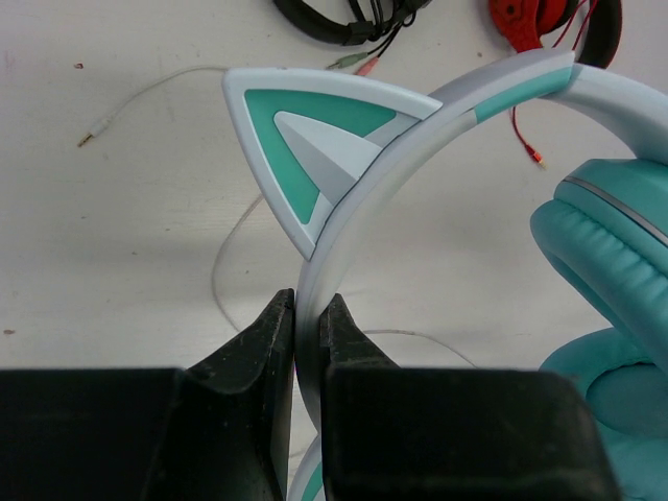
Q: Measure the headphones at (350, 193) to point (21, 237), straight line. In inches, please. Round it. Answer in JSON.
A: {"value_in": 12}
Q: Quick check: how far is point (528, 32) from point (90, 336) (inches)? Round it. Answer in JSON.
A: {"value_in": 20}
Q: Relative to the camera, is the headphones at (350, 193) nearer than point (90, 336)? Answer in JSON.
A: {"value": true}
